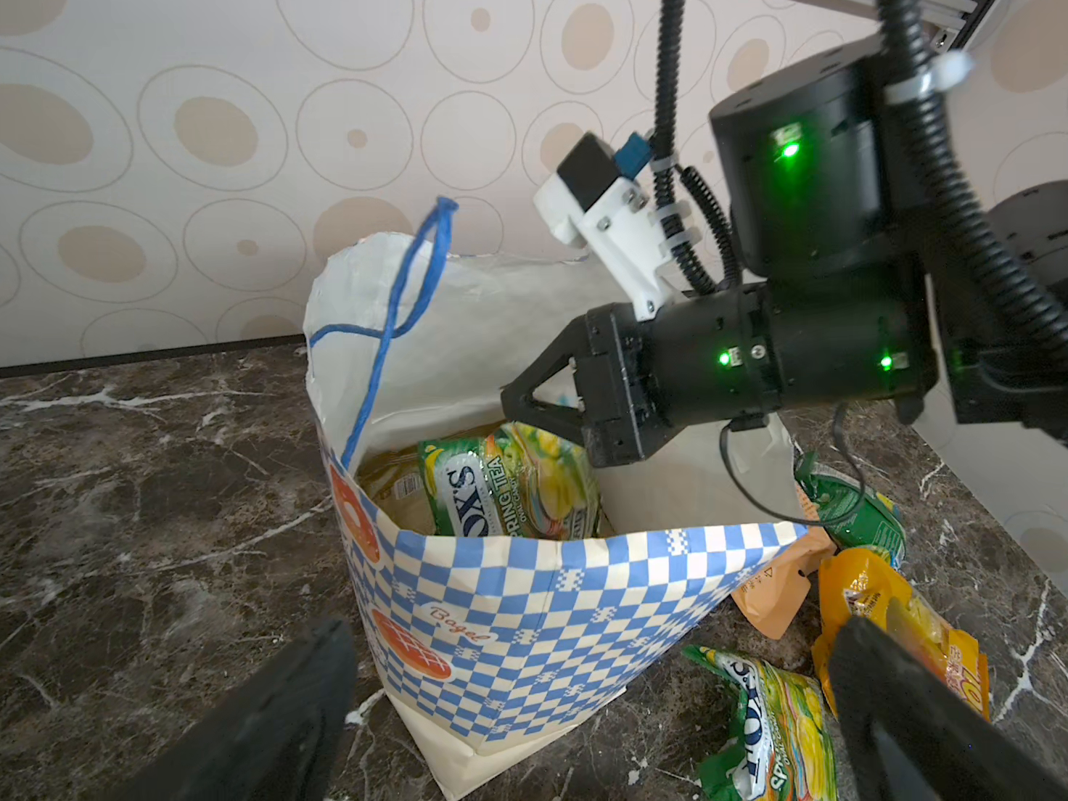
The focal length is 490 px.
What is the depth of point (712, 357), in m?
0.21
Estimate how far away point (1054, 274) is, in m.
0.15
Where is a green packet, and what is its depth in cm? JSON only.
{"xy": [508, 482], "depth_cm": 39.5}
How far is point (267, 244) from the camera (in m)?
0.51
